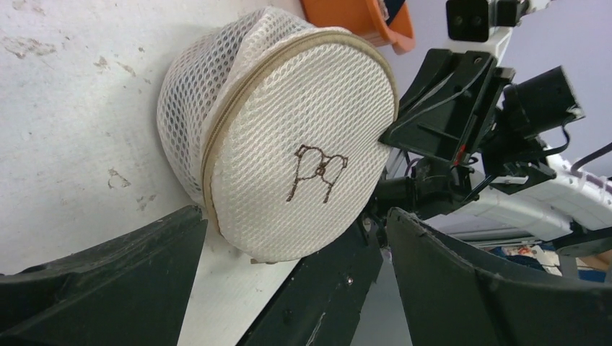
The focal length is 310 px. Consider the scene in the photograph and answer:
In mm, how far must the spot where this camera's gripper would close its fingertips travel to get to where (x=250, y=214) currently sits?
49

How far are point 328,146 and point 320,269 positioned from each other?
19.0cm

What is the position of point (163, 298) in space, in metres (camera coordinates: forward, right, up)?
(0.107, -0.049, -0.042)

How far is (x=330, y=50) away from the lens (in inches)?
6.85

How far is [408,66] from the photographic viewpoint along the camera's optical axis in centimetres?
70.1

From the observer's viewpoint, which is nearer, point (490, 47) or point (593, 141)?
point (490, 47)

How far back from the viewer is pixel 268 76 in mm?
156

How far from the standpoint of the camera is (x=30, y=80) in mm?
157

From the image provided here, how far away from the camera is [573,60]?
1.898ft

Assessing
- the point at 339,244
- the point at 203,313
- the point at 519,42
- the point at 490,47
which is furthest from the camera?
the point at 519,42

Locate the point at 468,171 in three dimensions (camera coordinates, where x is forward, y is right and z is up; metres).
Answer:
(0.439, 0.232, 0.008)

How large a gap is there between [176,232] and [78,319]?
0.050m

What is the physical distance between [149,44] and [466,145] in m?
0.268

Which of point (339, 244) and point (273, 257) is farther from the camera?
point (339, 244)

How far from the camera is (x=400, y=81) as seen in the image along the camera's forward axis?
28.33 inches

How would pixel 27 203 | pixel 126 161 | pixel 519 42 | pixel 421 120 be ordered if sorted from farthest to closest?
pixel 519 42 > pixel 421 120 > pixel 126 161 > pixel 27 203

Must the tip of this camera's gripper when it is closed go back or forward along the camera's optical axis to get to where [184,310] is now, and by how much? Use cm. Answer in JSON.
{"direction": "back", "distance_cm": 2.4}

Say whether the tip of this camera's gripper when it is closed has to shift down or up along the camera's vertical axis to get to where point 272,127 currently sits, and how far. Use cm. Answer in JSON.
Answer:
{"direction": "up", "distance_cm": 4.4}

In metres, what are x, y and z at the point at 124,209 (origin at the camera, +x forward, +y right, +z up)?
(0.184, -0.107, -0.019)

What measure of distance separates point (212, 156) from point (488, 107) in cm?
23.5

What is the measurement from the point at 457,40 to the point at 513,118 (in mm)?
96

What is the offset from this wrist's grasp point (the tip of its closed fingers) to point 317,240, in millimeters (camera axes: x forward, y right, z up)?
(95, 15, -33)

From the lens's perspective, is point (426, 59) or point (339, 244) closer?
point (426, 59)

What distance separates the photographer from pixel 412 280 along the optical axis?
0.112 meters

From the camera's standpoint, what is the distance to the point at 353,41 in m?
0.180

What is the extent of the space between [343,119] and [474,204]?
33.3cm

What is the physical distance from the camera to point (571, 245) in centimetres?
47.0
